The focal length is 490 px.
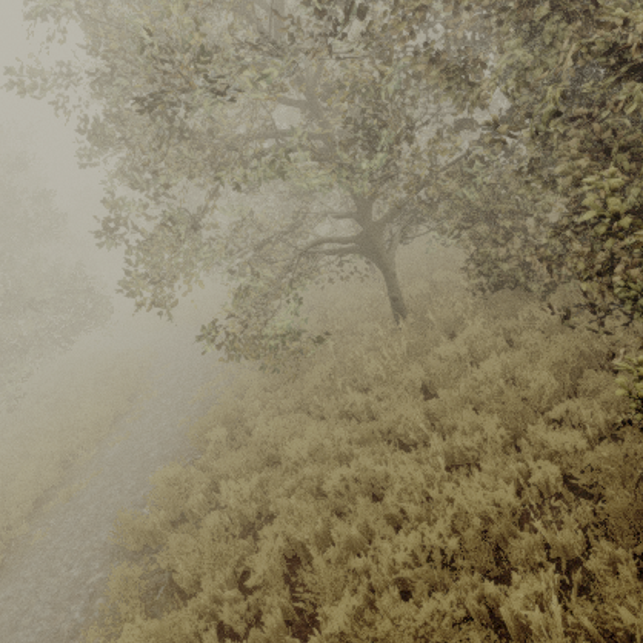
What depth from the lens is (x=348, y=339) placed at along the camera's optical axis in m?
11.7

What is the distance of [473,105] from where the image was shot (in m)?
5.52

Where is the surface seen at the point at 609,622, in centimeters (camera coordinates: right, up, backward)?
(196, -207, -400)

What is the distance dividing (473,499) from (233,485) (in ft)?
10.5

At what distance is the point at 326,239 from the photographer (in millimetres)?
10340

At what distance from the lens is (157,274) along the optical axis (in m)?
10.1

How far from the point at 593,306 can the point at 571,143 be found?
2.05 meters

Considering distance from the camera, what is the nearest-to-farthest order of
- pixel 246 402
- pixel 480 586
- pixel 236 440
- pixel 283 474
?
pixel 480 586 → pixel 283 474 → pixel 236 440 → pixel 246 402

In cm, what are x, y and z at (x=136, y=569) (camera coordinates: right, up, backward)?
(-241, -315, -637)

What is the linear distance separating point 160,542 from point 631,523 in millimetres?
5883

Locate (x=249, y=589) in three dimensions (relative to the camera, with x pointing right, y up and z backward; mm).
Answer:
(-886, -3089, -5999)

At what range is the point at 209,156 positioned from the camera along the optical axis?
25.3 ft

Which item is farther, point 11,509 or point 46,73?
point 11,509

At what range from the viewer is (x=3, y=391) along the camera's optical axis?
15.2 meters

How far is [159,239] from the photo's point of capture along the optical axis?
9.29 metres

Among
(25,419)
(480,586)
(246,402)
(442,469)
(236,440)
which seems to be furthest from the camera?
(25,419)

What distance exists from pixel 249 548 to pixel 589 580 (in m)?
3.67

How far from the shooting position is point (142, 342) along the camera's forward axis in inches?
931

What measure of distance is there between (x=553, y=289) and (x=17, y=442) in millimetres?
14349

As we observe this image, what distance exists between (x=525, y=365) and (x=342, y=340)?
15.1 feet

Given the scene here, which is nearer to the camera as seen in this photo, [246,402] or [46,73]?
[46,73]

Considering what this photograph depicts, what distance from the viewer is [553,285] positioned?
9.39 metres

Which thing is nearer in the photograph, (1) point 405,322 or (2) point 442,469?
(2) point 442,469
